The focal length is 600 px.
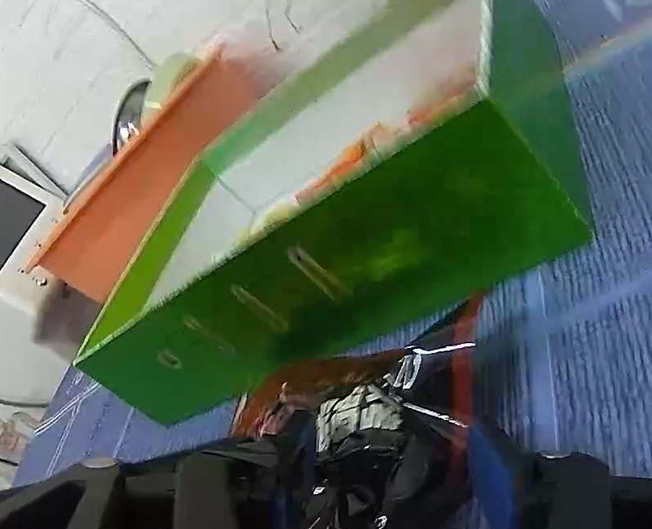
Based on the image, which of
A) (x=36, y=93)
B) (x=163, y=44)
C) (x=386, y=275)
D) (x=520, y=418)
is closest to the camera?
(x=520, y=418)

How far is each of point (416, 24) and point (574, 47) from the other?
101mm

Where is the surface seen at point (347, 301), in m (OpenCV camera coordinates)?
(0.008, 0.014, 0.235)

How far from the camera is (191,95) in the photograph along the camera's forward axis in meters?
0.575

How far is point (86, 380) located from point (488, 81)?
546 millimetres

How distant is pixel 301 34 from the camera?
0.698 meters

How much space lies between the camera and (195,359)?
0.945 ft

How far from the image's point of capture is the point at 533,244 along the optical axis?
19.6cm

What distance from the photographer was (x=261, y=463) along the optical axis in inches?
4.00

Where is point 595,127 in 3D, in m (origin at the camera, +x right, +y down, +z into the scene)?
(0.113, -0.059, 0.235)

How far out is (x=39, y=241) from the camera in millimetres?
836

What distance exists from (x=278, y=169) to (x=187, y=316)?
21.4cm

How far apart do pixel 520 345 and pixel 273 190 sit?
31.0 centimetres

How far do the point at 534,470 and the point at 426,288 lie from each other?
0.438 ft

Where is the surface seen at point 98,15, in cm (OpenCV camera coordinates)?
(-30.9, -32.7, 71.8)

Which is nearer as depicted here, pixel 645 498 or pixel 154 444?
pixel 645 498

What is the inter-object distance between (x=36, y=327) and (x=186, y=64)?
449mm

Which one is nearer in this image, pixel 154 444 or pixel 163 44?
pixel 154 444

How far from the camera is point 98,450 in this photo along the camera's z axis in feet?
1.390

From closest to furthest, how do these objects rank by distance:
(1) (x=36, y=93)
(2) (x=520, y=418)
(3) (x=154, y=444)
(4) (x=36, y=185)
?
1. (2) (x=520, y=418)
2. (3) (x=154, y=444)
3. (1) (x=36, y=93)
4. (4) (x=36, y=185)

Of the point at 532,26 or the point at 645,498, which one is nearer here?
the point at 645,498

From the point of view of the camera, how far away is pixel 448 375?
0.147m

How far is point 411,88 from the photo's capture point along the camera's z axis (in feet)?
1.253
